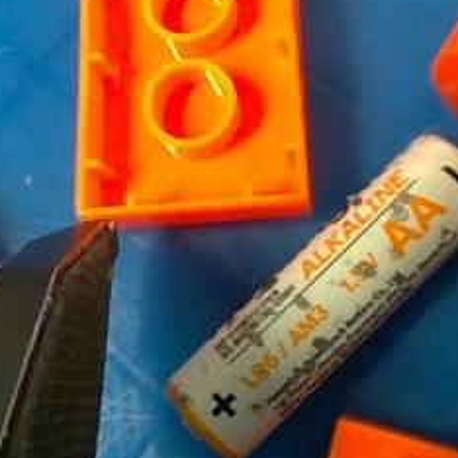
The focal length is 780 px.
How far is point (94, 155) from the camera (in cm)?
11.0
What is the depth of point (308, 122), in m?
0.111
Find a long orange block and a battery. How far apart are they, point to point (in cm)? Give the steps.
Long orange block: pixel (192, 126), depth ≈ 11.2 cm
Battery: pixel (310, 318), depth ≈ 9.7 cm
Gap across the image ≈ 2.9 cm
Depth gap = 11.2 − 9.7 = 1.5 cm
Straight-line distance = √(gap across the image² + depth gap²) = √(2.9² + 1.5²) = 3.3 cm
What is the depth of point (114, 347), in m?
0.113
